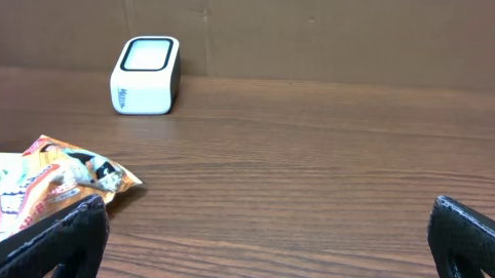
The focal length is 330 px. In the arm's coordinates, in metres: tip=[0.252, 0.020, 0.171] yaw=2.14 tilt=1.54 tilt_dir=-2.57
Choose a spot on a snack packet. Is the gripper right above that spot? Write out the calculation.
Snack packet: pixel (7, 190)
Where the gripper would land: below the image
Offset right in the image ≈ -0.231 m
Offset up in the image ≈ 0.155 m
Image right, in the arm's axes = (cos(yaw), sin(yaw)) = (cos(2.14), sin(2.14)) = (-0.539, 0.842)
Image up, in the arm's axes = (-sin(yaw), cos(yaw)) = (-0.842, -0.539)
Move = offset right * image right + offset up * image up = -0.231 * (-0.539, 0.842) + 0.155 * (-0.842, -0.539) = (-0.006, -0.278) m
Target = tip + move = (0.252, 0.020) + (-0.006, -0.278) = (0.246, -0.258) m
Distance to move = sqrt((-0.006)^2 + (-0.278)^2) = 0.278 m
Lined up (within 0.02 m)? 0.278 >= 0.02, so no
